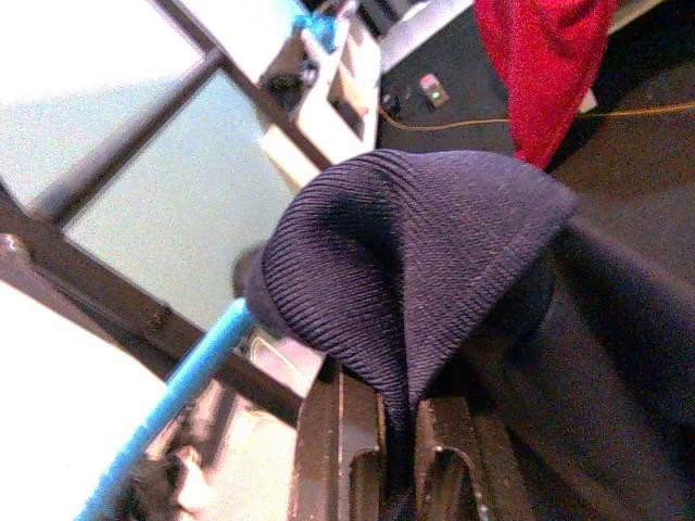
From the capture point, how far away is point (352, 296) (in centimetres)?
7.5

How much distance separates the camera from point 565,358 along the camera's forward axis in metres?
0.096

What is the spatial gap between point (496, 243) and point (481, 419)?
0.090 ft

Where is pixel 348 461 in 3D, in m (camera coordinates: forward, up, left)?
(0.061, -0.029, 0.000)

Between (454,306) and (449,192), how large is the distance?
19mm

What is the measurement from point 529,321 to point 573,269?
1.7 centimetres

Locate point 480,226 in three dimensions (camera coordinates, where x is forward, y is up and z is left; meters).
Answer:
(0.070, 0.005, -0.021)

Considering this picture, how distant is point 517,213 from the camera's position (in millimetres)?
69

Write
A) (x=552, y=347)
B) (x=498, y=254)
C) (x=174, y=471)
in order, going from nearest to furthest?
(x=498, y=254) < (x=552, y=347) < (x=174, y=471)

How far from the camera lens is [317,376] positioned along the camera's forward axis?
75 mm

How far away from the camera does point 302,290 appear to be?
75 millimetres

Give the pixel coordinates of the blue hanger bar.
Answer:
(175, 403)

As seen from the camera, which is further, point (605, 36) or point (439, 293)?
point (605, 36)

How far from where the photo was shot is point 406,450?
7.1cm

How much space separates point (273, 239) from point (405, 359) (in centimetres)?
3.2

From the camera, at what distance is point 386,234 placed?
76 mm

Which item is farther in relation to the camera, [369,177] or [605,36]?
[605,36]

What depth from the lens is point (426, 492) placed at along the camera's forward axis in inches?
2.59
